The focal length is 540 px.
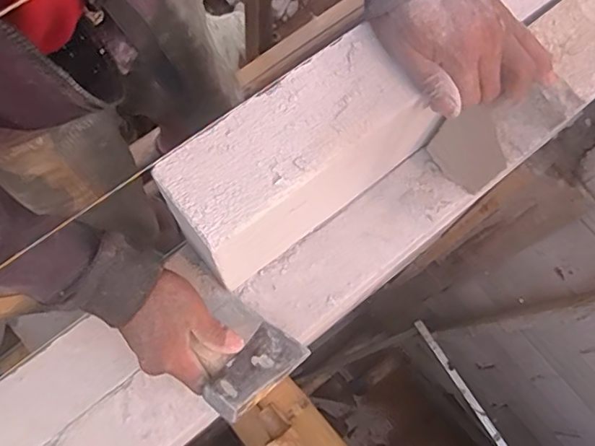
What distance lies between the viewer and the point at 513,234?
120.8 centimetres

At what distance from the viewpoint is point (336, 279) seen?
55.8 cm

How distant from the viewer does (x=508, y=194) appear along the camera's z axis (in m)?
1.064

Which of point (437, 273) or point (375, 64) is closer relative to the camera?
point (375, 64)

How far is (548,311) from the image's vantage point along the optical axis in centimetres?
118.6

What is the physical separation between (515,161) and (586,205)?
547mm

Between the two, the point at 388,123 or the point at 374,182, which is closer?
the point at 388,123

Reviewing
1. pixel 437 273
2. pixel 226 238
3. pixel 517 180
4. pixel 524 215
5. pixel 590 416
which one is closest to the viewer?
pixel 226 238

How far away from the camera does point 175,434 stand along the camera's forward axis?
517mm

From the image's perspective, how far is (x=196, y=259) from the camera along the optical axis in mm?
557

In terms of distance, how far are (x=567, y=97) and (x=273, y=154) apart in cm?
22.9

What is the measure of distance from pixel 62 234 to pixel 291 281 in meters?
0.229

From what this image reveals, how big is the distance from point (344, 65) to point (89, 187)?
36.3cm

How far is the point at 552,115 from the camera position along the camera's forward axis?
17.20 inches

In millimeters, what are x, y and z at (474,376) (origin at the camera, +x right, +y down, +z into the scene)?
(670, 582, 2068)

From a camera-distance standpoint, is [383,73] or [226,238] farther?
[383,73]

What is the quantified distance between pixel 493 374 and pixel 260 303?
1656 mm

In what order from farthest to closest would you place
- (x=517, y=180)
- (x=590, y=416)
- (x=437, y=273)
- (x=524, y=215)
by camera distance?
(x=437, y=273)
(x=590, y=416)
(x=524, y=215)
(x=517, y=180)

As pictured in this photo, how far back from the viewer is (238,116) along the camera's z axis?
396mm

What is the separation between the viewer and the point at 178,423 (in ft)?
1.700

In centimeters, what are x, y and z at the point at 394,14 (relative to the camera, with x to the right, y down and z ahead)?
(6.9, -14.9, 38.9)

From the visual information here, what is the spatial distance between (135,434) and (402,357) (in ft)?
7.956

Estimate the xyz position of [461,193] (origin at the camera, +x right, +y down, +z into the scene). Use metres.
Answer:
(0.179, -0.033, 0.595)
